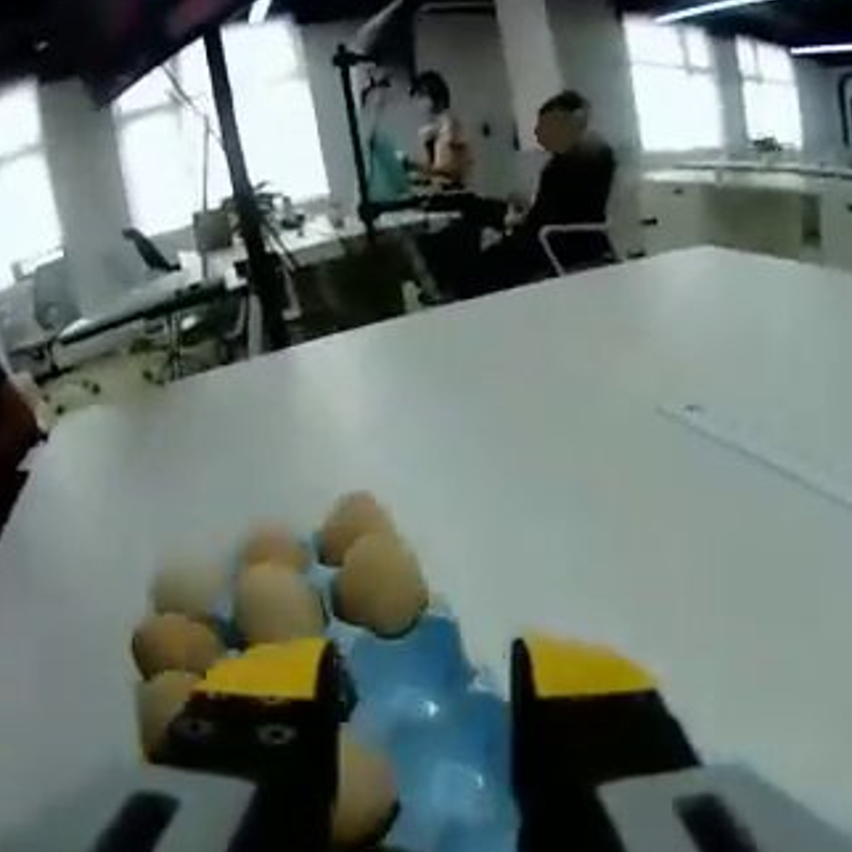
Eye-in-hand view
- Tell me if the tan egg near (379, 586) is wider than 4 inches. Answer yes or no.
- no
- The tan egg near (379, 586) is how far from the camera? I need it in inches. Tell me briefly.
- Relative to the camera, the tan egg near (379, 586) sits at a depth of 8.9 inches.
